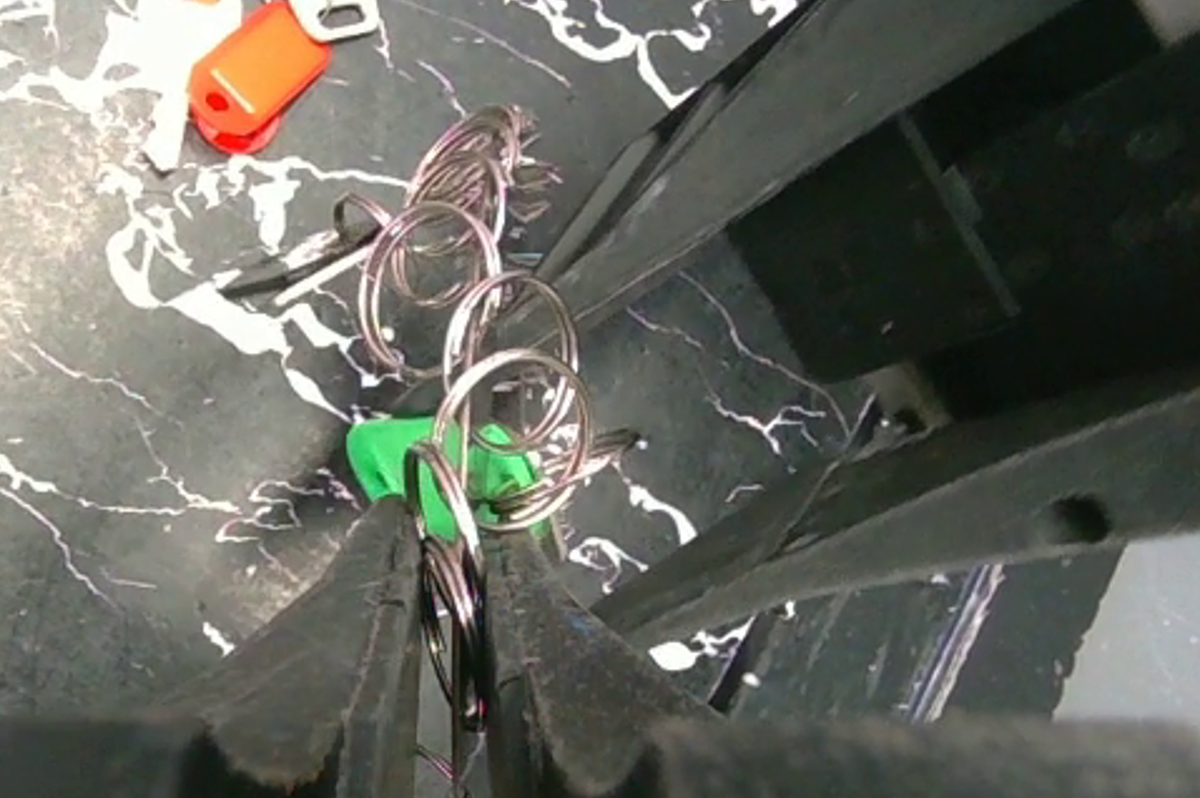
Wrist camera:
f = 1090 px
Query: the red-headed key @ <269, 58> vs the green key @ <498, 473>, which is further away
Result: The red-headed key.
